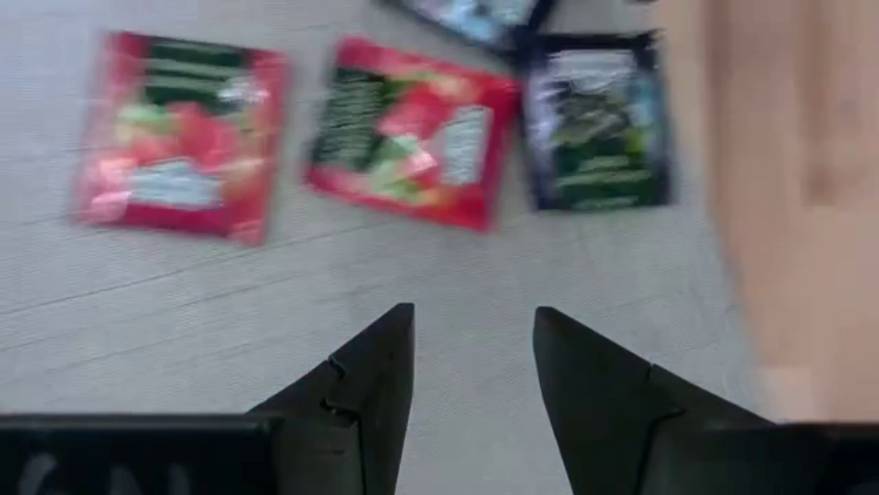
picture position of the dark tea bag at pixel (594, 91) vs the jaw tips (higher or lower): Higher
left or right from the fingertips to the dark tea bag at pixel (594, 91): Right
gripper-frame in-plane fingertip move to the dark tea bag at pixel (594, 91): 0.052 metres right, then 0.055 metres up
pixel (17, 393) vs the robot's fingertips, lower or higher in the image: Lower
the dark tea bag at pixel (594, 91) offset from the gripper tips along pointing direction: 0.100 metres
